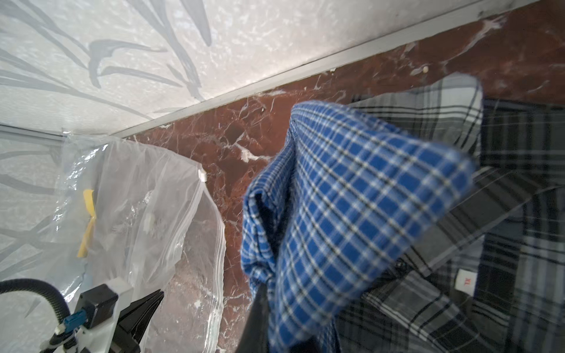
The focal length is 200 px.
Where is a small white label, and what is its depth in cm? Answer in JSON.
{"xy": [465, 281], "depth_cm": 20.0}
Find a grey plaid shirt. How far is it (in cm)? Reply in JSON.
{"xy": [499, 237], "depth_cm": 19.0}
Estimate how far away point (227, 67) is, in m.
0.351
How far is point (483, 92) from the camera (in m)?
0.213
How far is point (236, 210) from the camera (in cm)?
36.5
